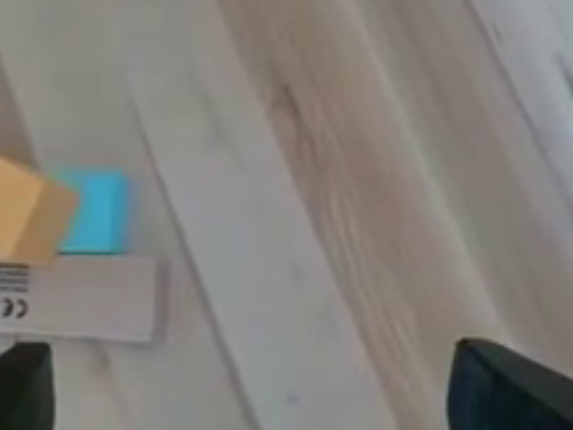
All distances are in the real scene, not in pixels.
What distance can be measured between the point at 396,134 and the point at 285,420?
0.343 ft

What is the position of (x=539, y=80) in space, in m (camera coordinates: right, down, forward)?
(0.080, -0.043, 0.293)

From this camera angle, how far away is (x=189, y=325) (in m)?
0.307

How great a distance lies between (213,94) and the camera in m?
0.315

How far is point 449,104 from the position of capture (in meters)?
0.298

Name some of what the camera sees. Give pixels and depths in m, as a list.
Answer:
- orange block (1, 208): 0.277 m
- long tan block (11, 293): 0.307 m
- teal block (91, 208): 0.305 m

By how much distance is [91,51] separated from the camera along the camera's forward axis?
0.327 m

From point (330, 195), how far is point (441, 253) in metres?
0.042

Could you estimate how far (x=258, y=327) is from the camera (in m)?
0.302

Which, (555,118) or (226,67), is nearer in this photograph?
(555,118)

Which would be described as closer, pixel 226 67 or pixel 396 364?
pixel 396 364

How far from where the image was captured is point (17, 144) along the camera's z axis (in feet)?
1.078

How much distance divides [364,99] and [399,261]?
5.7 centimetres

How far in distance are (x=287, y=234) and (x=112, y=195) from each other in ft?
0.209

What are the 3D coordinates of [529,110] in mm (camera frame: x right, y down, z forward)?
(77, -34, 293)

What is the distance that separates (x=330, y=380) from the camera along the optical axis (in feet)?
0.968

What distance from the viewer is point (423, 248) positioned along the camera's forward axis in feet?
0.966
